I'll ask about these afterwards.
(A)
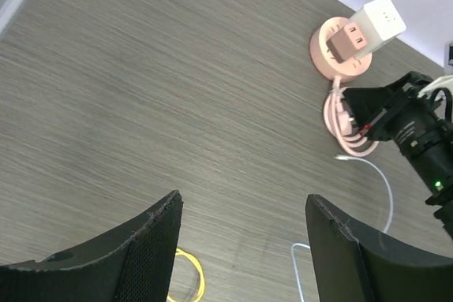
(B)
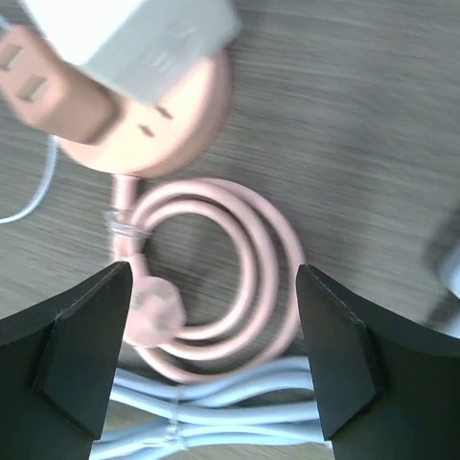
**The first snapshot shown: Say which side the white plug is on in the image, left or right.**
right

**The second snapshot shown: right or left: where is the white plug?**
left

